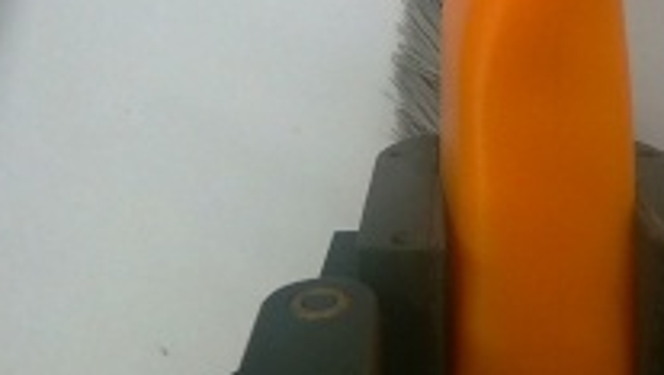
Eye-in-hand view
> Please report the distance between the lens and the surface at [328, 40]. Answer in centimetres. Digits only.
15.9
> Please report the distance between the lens and the surface at [421, 171]. Answer in centimetres. Digits only.
9.8
> Please report the distance between the lens and the surface at [222, 373]. Answer in centimetres. Digits only.
17.3
> Please report the distance between the lens and the surface at [24, 366]. Answer in centimetres. Digits only.
20.9
> Please report the distance between the lens and the surface at [332, 283]. Answer in centimetres. Digits only.
7.8
> Please report the distance between the lens and the surface at [40, 177]. Answer in centimetres. Digits only.
20.7
